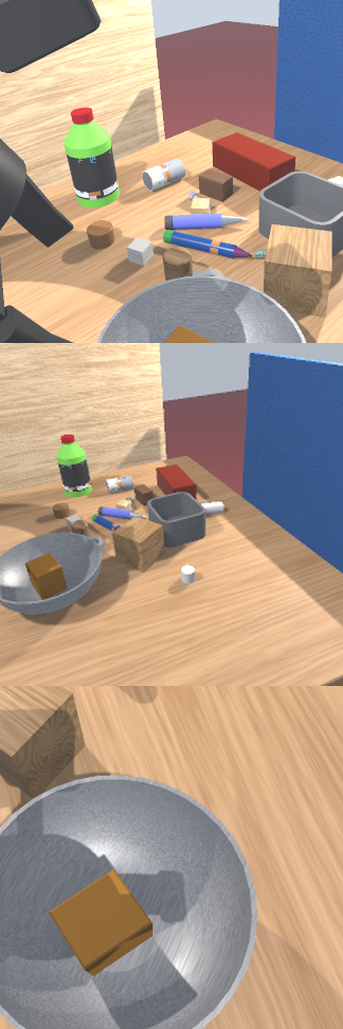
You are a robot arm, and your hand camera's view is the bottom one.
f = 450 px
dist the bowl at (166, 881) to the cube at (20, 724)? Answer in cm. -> The distance is about 14.4 centimeters.
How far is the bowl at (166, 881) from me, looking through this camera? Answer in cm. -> Estimated at 31.3 centimeters.
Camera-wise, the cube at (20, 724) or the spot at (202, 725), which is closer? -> It looks like the cube at (20, 724) is nearer.
